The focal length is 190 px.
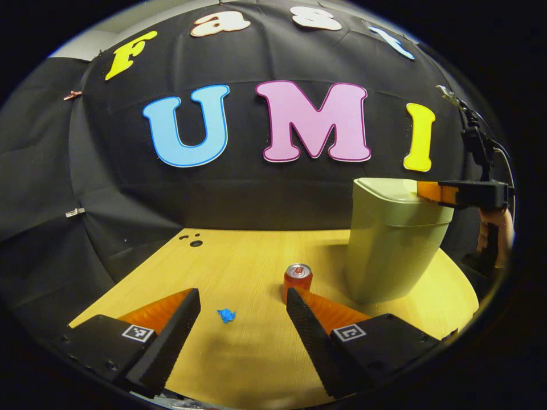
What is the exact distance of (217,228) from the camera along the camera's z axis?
2.441ft

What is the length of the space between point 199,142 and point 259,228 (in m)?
0.435

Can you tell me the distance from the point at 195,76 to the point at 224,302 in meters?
0.798

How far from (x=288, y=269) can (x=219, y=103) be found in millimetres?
577

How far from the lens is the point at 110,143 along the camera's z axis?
1.698 ft

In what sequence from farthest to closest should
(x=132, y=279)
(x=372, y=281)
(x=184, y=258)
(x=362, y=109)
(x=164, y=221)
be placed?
(x=164, y=221), (x=184, y=258), (x=362, y=109), (x=132, y=279), (x=372, y=281)

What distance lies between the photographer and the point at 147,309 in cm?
8.4

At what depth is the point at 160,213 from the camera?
0.700 meters

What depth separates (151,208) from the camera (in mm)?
686

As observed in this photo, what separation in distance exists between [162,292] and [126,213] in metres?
0.516

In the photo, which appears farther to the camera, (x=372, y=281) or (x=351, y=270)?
(x=351, y=270)

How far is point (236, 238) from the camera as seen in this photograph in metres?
0.708

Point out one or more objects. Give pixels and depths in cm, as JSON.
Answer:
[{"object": "paper ball", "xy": [226, 314], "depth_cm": 33.0}, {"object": "can", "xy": [297, 280], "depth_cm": 34.3}, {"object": "desk", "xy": [245, 256], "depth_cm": 58.5}, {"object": "bin", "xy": [390, 250], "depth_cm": 26.5}]

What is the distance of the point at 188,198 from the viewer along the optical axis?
65.6 centimetres

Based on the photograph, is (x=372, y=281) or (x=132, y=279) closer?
(x=372, y=281)

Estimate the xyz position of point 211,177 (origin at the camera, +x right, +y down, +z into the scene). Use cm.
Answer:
(-21.8, -11.1, 61.0)

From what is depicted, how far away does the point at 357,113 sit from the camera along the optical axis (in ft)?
1.567

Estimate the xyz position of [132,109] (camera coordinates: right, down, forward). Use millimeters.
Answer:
(-530, -453, 465)
